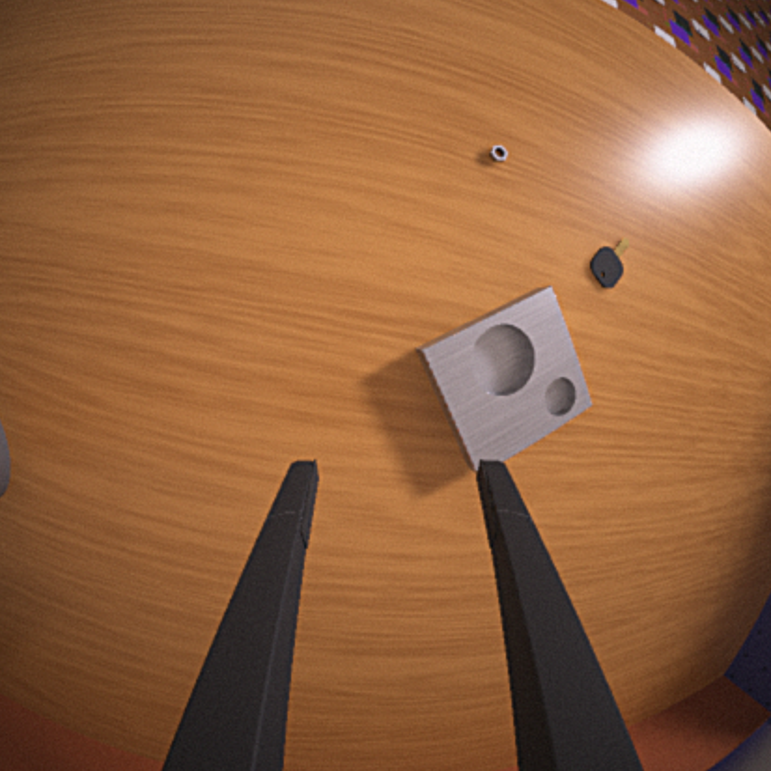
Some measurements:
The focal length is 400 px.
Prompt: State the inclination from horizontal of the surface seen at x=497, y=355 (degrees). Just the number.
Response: 0

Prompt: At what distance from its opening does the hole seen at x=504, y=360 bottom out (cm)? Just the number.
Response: 1

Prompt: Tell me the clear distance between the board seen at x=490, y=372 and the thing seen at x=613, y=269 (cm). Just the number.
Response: 4

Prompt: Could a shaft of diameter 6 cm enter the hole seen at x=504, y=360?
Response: No

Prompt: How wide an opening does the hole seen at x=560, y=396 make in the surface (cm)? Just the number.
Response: 2

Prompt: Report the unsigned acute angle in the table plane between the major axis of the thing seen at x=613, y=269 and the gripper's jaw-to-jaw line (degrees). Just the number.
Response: 45

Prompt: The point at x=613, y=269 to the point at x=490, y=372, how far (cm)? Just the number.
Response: 12

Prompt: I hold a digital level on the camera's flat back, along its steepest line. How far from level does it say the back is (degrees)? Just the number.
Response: 12

